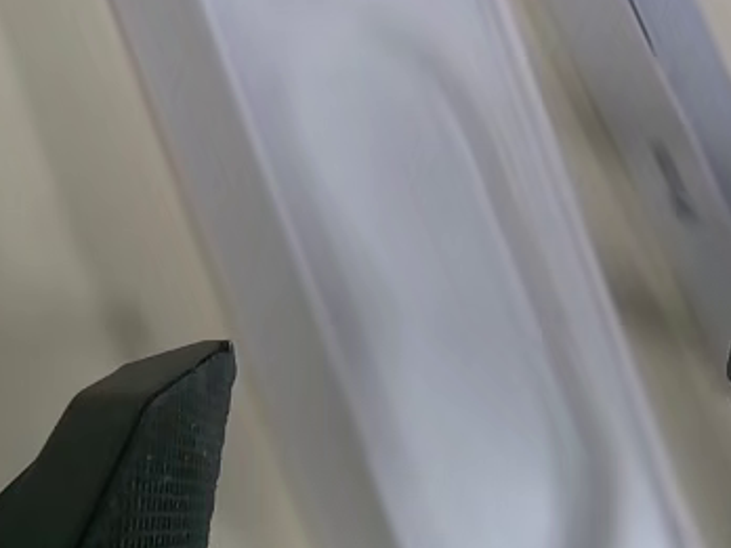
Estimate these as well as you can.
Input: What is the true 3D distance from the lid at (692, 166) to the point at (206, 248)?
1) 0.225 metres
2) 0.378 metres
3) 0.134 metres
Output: 1
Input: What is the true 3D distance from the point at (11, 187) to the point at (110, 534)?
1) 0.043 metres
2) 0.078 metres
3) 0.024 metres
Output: 2
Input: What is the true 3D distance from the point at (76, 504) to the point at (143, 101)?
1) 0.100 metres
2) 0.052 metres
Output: 1
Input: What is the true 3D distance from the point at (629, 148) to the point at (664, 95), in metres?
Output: 0.024 metres
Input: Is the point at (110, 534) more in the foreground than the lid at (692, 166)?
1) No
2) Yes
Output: 2
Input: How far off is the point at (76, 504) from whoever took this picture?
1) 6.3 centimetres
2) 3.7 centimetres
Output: 1
